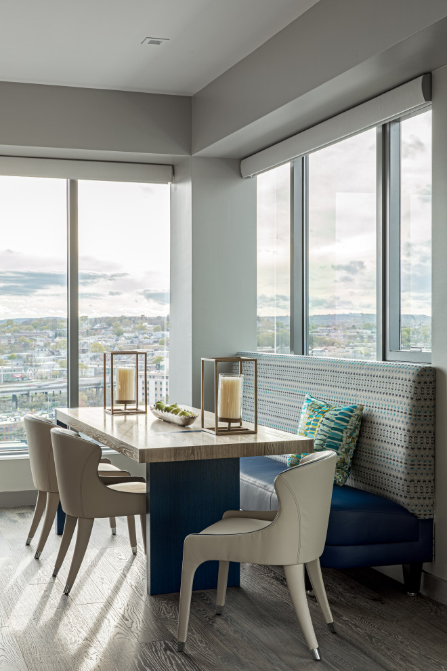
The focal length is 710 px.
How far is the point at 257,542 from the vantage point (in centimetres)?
257

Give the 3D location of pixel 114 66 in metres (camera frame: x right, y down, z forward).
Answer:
(-0.68, -1.67, 4.43)

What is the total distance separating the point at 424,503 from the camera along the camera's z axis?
316 centimetres

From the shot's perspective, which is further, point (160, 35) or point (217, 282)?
point (217, 282)

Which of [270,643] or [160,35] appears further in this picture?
[160,35]

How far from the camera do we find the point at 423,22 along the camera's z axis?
2.80 m

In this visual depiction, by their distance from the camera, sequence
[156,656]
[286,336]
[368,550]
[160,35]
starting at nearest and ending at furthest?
[156,656]
[368,550]
[160,35]
[286,336]

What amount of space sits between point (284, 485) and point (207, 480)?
79 centimetres

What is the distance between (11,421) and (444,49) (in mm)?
3745

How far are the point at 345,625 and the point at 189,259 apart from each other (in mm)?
2878

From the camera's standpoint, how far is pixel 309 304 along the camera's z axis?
4.77 m

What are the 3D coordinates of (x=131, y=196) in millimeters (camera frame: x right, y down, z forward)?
(-702, -1057, 5410)

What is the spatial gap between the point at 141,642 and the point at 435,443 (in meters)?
1.51

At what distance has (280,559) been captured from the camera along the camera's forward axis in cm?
256

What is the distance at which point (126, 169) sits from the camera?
5238 mm

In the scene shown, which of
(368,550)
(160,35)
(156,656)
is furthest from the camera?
(160,35)

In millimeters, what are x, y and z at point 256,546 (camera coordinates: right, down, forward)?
(119, 762, 2572)

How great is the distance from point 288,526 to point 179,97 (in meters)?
3.45

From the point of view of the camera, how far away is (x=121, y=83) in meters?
4.75

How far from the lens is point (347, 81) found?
3.43m

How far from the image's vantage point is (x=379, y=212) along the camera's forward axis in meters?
3.92

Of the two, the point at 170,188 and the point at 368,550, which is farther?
the point at 170,188

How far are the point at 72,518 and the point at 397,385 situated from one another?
1.62 m
